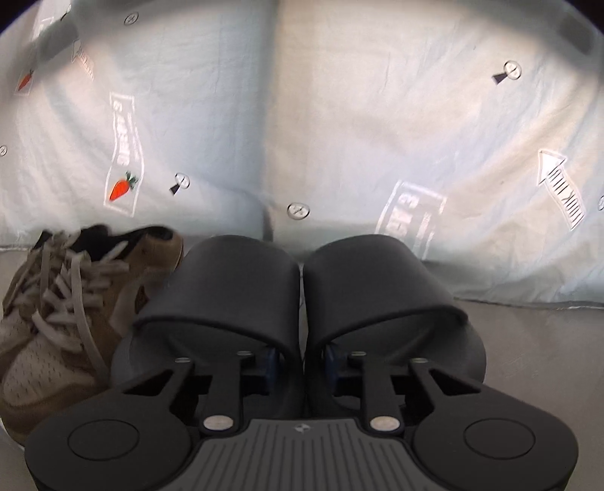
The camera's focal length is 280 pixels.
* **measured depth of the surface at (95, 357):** 136 mm
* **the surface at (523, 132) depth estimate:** 256 mm
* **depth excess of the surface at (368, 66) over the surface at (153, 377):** 194 mm
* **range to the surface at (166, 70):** 289 mm
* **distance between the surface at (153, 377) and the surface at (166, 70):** 417 mm
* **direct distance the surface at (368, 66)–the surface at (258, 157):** 183 mm
